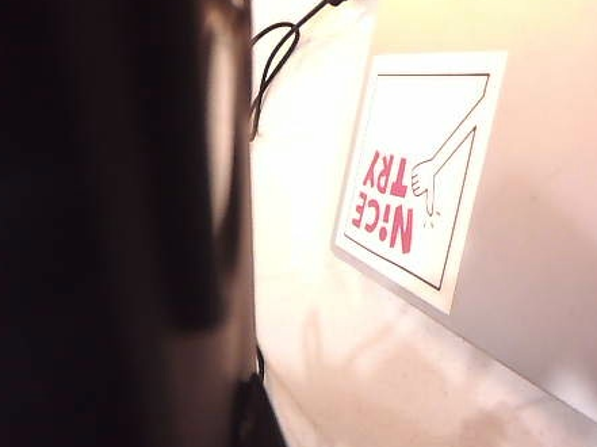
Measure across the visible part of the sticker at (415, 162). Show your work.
Actual size: about 9.1 cm
Opposite edges: (390, 278), (440, 52)
Apparent size = sqrt((440 - 390)^2 + (278 - 52)^2) = 231 px
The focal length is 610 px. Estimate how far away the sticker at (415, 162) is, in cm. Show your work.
Depth = focal length * actual size / apparent size = 610 * 9.1 / 231 = 24.0 cm
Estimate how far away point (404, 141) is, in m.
0.25
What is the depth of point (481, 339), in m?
0.19
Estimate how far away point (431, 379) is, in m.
0.25
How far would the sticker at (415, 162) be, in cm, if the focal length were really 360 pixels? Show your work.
Depth = focal length * actual size / apparent size = 360 * 9.1 / 231 = 14.2 cm
